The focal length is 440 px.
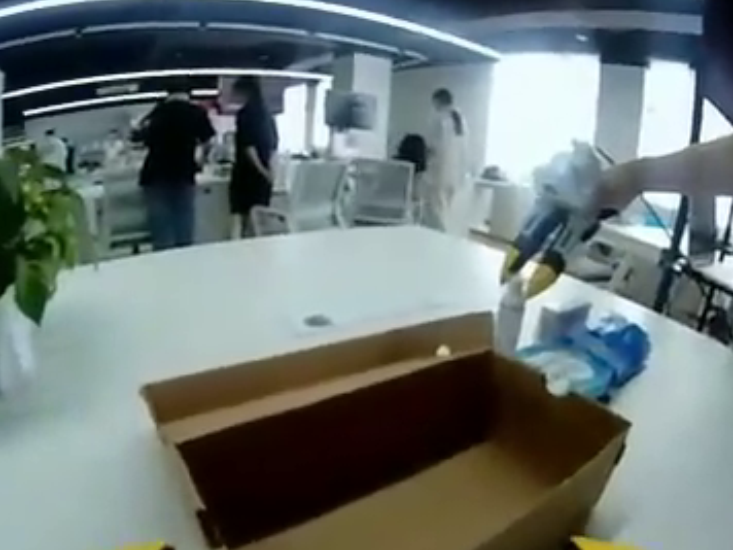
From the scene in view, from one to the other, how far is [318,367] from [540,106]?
18.354 ft

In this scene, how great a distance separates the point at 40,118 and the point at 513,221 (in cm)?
649.4

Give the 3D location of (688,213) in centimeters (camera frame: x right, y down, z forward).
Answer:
(81.9, -20.2, 89.2)

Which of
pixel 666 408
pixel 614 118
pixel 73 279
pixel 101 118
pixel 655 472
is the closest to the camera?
pixel 655 472

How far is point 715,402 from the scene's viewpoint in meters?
0.466

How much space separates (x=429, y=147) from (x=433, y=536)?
12.380 ft

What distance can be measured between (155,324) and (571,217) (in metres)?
0.601

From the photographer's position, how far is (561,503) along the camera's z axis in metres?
0.222

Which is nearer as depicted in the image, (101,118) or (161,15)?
(161,15)

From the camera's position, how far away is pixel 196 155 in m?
2.638

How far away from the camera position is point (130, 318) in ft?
2.054

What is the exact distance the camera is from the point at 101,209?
266.6 cm

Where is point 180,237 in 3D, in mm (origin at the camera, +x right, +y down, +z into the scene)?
(-1236, -285, 2729)

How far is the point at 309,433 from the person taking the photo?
0.288 metres

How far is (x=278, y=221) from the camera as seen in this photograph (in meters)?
2.703

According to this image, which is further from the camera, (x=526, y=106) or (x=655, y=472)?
(x=526, y=106)

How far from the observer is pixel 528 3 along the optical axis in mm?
3778

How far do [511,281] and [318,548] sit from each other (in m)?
0.381

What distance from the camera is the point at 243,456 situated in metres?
0.260

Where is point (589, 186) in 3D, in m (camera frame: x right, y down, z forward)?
(0.257, -0.113, 0.456)

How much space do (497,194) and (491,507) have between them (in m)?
4.919

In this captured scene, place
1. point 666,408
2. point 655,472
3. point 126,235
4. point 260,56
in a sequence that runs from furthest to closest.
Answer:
point 260,56 → point 126,235 → point 666,408 → point 655,472

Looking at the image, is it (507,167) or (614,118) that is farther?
(507,167)
